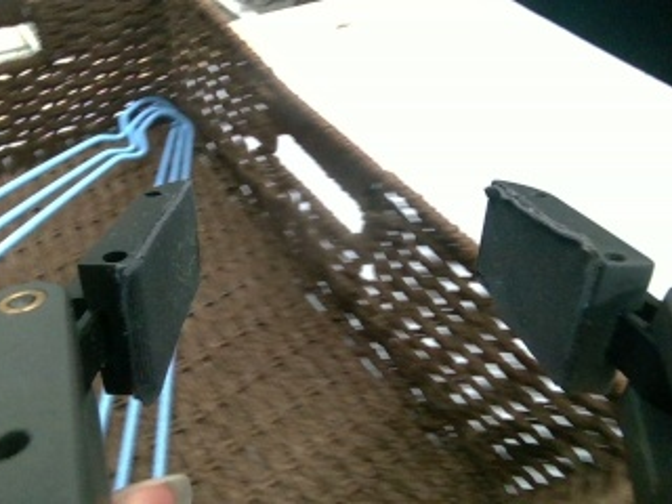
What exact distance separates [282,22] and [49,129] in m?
0.327

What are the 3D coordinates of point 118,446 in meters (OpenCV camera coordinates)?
(-0.106, 0.095, 0.215)

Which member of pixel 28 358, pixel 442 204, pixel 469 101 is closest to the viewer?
pixel 28 358

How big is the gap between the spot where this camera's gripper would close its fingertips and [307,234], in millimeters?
164

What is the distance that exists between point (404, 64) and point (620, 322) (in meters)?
0.472

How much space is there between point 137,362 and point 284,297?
208 millimetres

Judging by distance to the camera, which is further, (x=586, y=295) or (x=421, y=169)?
(x=421, y=169)

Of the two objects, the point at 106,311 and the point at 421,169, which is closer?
the point at 106,311

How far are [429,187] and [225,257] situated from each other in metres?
0.181

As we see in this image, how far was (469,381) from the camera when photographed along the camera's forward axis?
0.695ft

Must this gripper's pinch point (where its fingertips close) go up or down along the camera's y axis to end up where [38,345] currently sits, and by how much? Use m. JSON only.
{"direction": "down", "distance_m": 0.018}

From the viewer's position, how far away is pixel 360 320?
0.869ft

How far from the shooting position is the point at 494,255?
111 mm

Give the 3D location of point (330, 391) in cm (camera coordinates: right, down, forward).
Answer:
(-0.3, 7.8, 25.5)

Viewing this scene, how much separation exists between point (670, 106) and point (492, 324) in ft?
1.669

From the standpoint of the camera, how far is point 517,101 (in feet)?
1.609

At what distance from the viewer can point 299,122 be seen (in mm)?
242

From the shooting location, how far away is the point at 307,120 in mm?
237

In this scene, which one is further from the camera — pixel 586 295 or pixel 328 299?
pixel 328 299

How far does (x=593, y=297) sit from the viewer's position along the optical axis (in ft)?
0.267

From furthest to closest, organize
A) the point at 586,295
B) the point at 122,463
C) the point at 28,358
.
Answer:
the point at 122,463, the point at 586,295, the point at 28,358

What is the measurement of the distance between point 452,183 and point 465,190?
1.2 centimetres

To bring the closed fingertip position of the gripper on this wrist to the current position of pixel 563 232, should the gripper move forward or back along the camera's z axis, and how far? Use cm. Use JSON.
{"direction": "back", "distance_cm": 2.0}

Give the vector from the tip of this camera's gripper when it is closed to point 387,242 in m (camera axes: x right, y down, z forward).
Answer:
(0.026, 0.000, 0.117)

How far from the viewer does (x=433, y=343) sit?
0.730 feet

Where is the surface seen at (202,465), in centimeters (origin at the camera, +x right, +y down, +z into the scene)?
(-6.5, 10.4, 21.9)

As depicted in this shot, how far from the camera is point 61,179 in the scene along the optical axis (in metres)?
0.310
